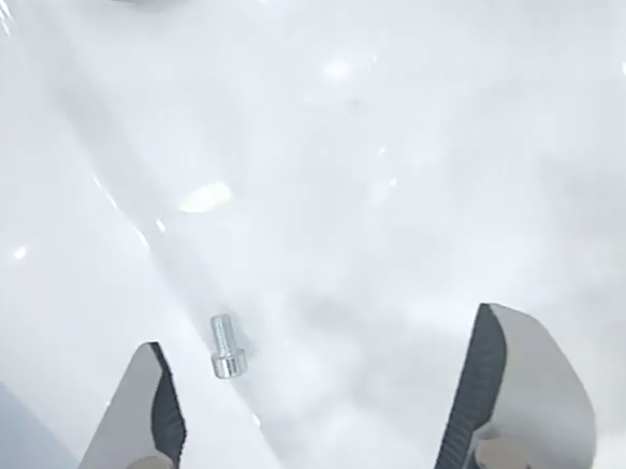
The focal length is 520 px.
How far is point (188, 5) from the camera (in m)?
0.150
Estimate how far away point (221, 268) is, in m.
0.192
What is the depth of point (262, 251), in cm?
18.6
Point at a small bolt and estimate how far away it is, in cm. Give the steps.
Position in the image: (229, 347)
Edge pixels: (227, 314), (229, 378)
Apparent size = √((229 − 227)² + (378 − 314)²) = 64 px
Actual size ≈ 2.7 cm
Distance from the camera = focal length × actual size ÷ apparent size = 520 × 2.7 ÷ 64 = 21.9 cm
